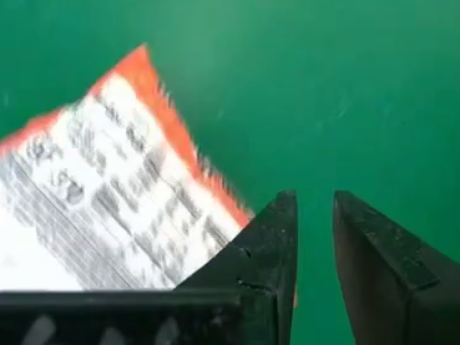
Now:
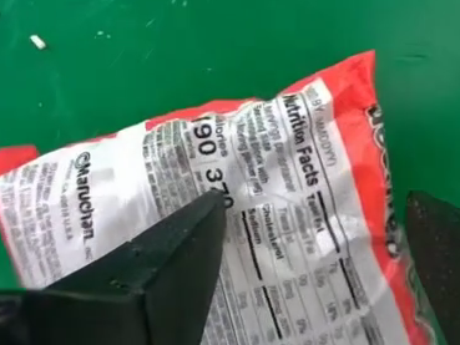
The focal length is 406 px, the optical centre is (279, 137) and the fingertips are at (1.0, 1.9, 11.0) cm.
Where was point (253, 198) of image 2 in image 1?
[100, 181]
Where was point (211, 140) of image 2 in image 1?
[45, 149]
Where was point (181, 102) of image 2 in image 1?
out of view
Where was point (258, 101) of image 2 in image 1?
[71, 105]
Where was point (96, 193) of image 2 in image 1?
out of view
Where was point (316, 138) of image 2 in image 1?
[130, 118]
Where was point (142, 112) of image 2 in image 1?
out of view
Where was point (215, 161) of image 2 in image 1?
[56, 165]
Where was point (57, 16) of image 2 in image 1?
out of view
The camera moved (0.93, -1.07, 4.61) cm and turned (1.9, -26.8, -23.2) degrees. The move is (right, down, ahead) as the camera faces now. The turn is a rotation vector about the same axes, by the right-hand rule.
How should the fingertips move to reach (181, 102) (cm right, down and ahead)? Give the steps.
Match in image 1: out of view, so can't triangulate
Depth ≈ 12.5 cm
Right of the camera = (x - centre x) · depth / focal length = (181 - 279) · 12.5 / 406 = -3.0 cm
Down from the camera = (y - centre y) · depth / focal length = (102 - 137) · 12.5 / 406 = -1.1 cm
Offset = (right, down, depth) - fingertips = (-3.0, -1.1, 12.5) - (1.0, 1.9, 11.0) = (-4.0, -3.0, 1.5) cm
Between the fingers? no
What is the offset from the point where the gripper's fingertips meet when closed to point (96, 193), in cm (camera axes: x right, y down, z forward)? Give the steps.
Match in image 1: out of view, so can't triangulate
Depth ≈ 10.3 cm
Right of the camera = (x - centre x) · depth / focal length = (96 - 279) · 10.3 / 406 = -4.6 cm
Down from the camera = (y - centre y) · depth / focal length = (193 - 137) · 10.3 / 406 = 1.4 cm
Offset = (right, down, depth) - fingertips = (-4.6, 1.4, 10.3) - (1.0, 1.9, 11.0) = (-5.6, -0.5, -0.7) cm
Between the fingers? no
